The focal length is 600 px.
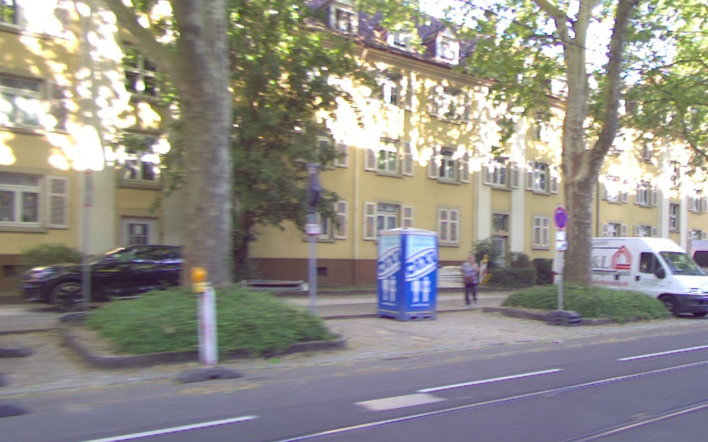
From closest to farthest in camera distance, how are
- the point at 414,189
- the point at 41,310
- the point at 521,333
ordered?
the point at 521,333
the point at 41,310
the point at 414,189

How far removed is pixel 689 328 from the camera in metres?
13.0

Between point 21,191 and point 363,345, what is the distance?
14.9 metres

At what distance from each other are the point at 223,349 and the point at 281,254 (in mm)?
15309

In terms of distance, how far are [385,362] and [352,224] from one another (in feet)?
56.0

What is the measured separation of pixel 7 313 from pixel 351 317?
760cm

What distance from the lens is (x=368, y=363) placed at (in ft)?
30.3

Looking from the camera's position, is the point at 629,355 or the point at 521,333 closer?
the point at 629,355

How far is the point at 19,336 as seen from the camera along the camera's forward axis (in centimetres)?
1160

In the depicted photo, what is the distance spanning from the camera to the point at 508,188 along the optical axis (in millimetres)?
31266

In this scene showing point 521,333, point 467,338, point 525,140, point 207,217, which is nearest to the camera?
point 207,217

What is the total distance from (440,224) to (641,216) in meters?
17.3

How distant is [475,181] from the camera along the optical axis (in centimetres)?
3008

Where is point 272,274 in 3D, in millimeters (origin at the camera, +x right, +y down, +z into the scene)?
(-3134, 2035, 24349)

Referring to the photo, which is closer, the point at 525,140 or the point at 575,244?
the point at 575,244

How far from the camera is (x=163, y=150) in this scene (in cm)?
2246

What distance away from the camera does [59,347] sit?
10.5 m

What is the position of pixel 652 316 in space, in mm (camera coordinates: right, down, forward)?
(8127, 2502, 15360)

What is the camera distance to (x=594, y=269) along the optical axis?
18.8 m

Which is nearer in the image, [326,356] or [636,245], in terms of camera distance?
[326,356]

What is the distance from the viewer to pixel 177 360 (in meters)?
9.09

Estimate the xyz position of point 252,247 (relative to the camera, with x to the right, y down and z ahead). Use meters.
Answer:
(-3.83, 1.00, 24.07)

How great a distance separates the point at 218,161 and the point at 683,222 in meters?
39.0
